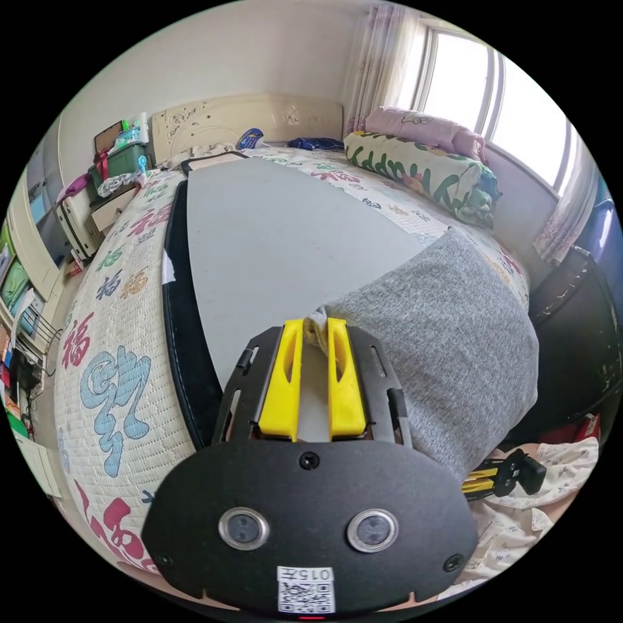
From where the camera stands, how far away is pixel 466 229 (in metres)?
0.670

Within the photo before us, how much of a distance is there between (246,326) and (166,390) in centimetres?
14.2

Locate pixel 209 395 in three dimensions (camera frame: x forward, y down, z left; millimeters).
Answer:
(180, 90, 122)

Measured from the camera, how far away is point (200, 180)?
2.014ft

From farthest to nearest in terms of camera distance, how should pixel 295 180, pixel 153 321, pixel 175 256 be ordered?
pixel 295 180
pixel 175 256
pixel 153 321

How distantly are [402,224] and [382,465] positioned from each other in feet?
1.942

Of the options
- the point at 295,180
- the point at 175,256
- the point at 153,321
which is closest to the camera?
the point at 153,321

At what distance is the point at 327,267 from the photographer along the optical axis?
30.5 cm

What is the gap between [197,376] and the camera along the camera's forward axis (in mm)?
190

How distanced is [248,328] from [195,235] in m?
0.294

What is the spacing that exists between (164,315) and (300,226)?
0.318m

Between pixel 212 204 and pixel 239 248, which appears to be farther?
pixel 212 204

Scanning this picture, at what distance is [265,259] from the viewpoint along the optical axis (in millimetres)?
300

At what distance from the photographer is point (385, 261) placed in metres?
0.334

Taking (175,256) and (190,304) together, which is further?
(175,256)

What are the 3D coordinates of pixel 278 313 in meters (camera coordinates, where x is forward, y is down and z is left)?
(0.243, -0.007, 0.050)

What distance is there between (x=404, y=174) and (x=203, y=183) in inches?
43.06

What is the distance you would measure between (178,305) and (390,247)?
1.401ft

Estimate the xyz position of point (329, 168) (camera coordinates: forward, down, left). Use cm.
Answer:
(83.9, -86.1, -8.4)

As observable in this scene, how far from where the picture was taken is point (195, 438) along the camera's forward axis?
151mm

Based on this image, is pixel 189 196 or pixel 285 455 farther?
pixel 189 196

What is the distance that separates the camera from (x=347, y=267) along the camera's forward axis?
0.310m

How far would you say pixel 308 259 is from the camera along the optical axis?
31.2 centimetres
